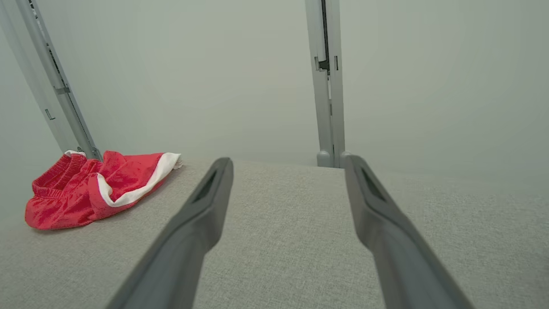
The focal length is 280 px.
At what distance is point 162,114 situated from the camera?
0.99m

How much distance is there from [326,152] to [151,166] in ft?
1.59

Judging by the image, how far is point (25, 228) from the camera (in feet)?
1.47

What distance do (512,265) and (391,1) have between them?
0.54 m

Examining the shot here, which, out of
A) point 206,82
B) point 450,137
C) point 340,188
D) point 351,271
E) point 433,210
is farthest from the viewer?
point 206,82

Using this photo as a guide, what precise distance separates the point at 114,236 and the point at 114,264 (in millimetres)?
58

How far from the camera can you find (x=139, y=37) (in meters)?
0.89

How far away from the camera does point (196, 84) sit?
0.88 meters

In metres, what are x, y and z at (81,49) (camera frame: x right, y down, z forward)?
(-0.709, -0.387, 1.009)

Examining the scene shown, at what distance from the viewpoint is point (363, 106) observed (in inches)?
27.82

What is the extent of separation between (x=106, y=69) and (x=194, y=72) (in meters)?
0.40

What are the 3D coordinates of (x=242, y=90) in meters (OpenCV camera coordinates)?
(-0.095, -0.190, 0.826)

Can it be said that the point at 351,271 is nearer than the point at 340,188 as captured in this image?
Yes

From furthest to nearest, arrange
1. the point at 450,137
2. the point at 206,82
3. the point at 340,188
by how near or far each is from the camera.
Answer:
the point at 206,82 > the point at 450,137 > the point at 340,188

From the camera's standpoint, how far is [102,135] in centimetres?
118.3

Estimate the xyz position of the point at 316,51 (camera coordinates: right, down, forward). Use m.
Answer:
(0.105, -0.258, 0.694)

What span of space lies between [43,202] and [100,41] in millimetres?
747

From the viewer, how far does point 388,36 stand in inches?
24.16

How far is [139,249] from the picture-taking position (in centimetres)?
34.7

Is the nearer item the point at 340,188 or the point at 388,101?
the point at 340,188

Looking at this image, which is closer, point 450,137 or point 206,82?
point 450,137

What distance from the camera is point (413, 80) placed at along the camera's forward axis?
63.3 cm

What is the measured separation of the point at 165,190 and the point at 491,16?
27.36 inches
